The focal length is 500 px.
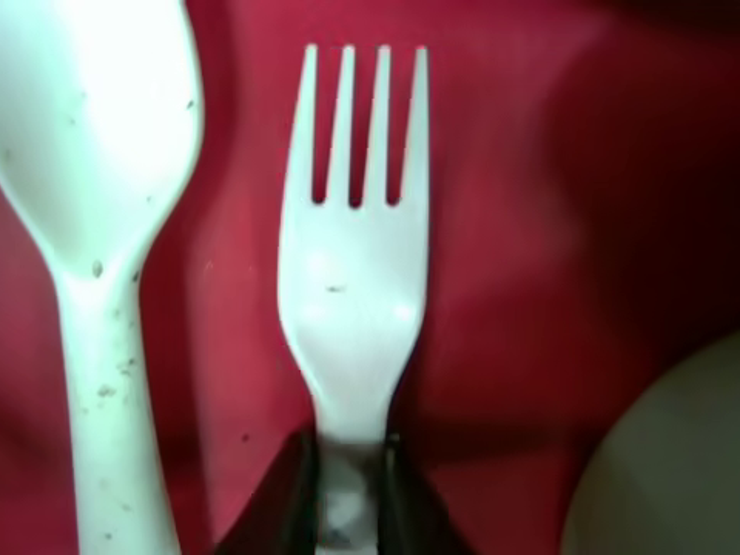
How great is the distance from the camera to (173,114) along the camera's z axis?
2.90 inches

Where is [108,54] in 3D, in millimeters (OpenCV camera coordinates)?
(-38, -33, 71)

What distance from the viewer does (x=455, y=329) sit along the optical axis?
0.094m

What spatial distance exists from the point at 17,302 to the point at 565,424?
0.344ft

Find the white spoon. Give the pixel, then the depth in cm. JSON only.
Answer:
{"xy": [88, 184], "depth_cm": 7.4}

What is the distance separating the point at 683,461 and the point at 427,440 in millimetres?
43

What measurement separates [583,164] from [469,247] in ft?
0.080

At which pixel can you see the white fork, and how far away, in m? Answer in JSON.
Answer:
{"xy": [353, 293], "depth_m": 0.084}

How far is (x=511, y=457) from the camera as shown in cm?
10.2

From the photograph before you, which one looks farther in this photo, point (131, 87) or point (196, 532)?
point (196, 532)

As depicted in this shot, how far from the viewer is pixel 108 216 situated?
75mm

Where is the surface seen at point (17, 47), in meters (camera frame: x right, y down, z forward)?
(-0.051, -0.033, 0.070)

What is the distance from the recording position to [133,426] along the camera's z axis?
8.2 cm

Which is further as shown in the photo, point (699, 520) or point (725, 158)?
point (725, 158)

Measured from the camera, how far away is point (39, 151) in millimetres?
73

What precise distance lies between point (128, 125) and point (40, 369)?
0.048 m

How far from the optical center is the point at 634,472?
85mm

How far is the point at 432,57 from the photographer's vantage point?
0.082m
